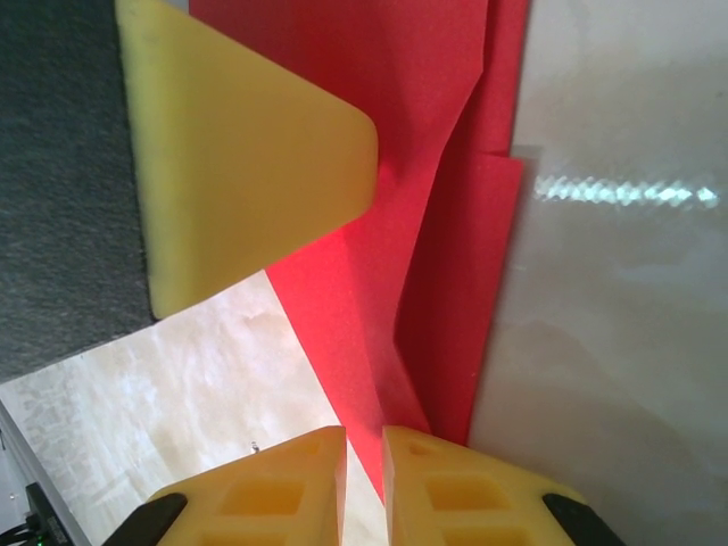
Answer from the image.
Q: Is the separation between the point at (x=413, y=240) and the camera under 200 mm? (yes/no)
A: Yes
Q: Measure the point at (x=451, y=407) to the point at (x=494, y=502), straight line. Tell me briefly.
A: Roughly 19 mm in a straight line.
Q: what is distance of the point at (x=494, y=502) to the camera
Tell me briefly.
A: It's 67 mm away.
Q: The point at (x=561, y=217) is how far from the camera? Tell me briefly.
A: 65 mm, roughly.
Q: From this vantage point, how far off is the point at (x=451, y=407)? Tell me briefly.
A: I'd estimate 83 mm.
